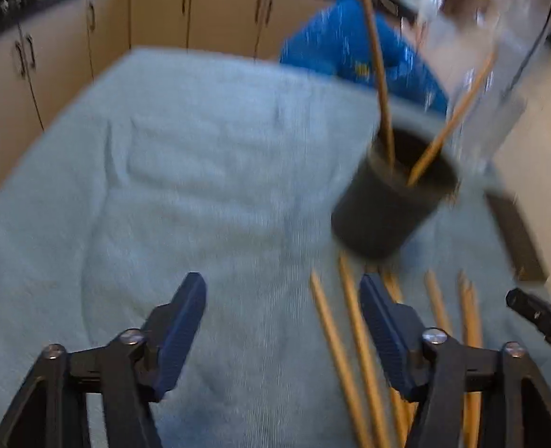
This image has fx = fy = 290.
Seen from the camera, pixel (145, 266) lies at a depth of 20.9 centimetres.
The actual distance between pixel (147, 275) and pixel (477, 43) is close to 99.7 centimetres.
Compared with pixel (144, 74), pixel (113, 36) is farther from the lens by 68.4 centimetres.
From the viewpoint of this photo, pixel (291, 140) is 33.7 centimetres away.
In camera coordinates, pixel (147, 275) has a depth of 20.5 centimetres.
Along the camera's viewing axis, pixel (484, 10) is 52.7 centimetres out.
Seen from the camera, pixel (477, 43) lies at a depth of 60.1 centimetres.
